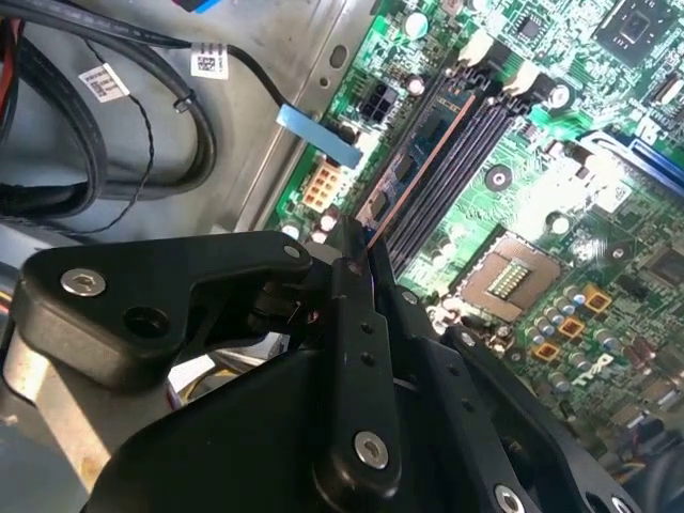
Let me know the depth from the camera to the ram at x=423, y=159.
Roughly 17.6 centimeters.
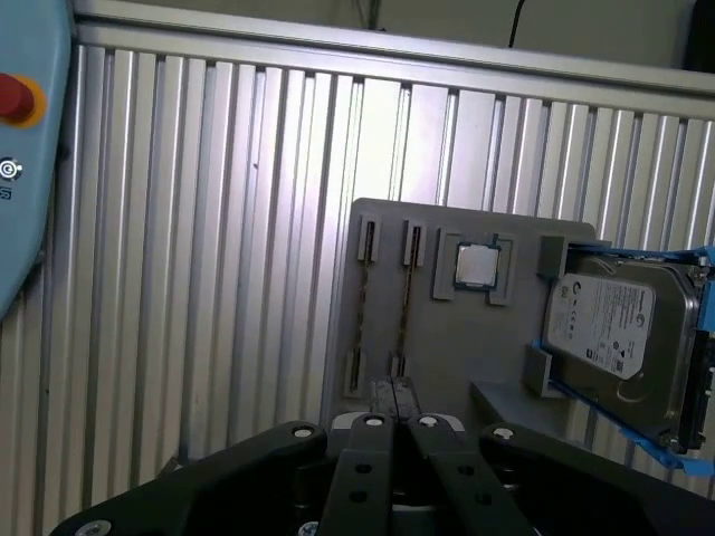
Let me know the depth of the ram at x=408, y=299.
Roughly 35.9 centimeters.
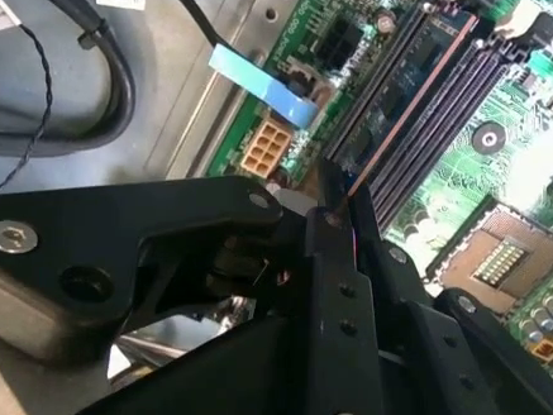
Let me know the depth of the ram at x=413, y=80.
Roughly 15.7 centimeters.
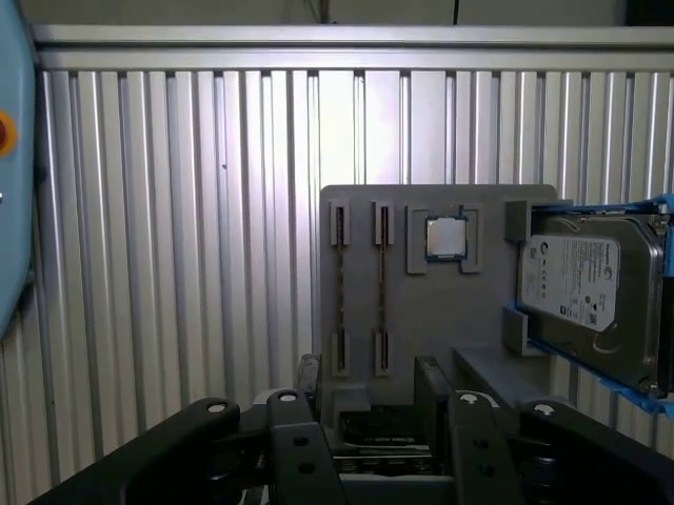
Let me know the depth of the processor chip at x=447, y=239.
Roughly 34.4 centimeters.
